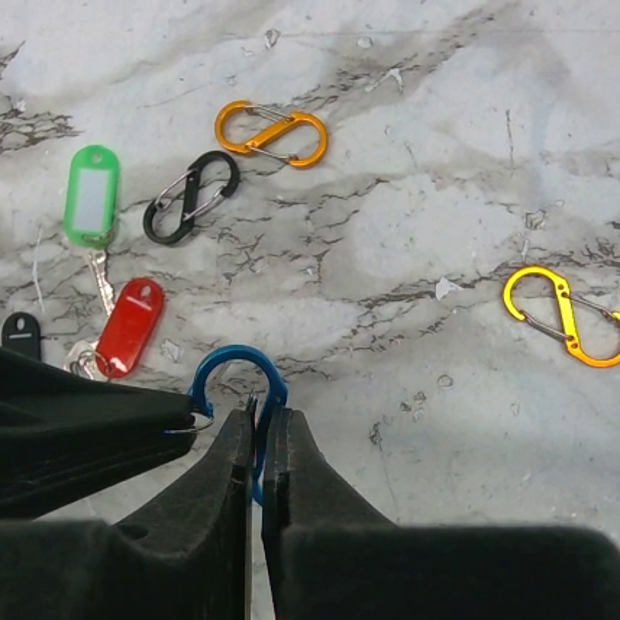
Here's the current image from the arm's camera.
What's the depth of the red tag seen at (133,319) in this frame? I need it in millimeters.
Approx. 261 mm
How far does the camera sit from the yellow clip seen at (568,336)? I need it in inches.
Approx. 8 in
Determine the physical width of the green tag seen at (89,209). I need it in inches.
Approx. 1 in
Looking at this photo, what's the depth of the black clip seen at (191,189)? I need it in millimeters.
Approx. 254 mm
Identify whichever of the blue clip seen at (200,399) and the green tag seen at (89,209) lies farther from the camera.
The green tag
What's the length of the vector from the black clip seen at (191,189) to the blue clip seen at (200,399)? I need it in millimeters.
Approx. 132 mm
